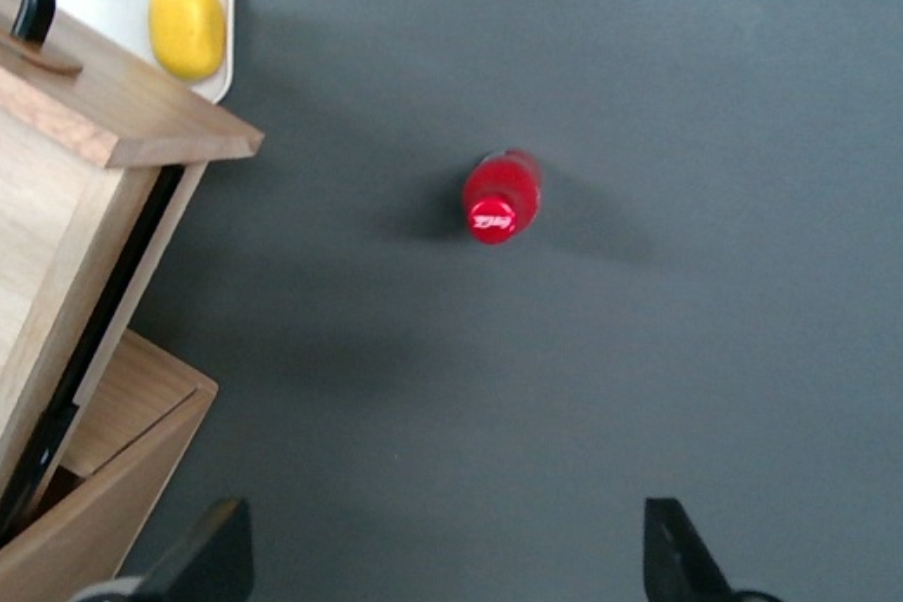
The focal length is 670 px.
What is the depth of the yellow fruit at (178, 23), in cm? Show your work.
Real span ~ 5.4 cm
Opposite edges: (149, 23), (224, 23)
Span in pixels = 224 - 149 = 75 px
Distance = focal length * real span / span in pixels = 670 * 5.4 / 75 = 48.2 cm
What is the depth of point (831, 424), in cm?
59.7
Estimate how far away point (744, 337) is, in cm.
58.1
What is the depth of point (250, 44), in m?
0.55
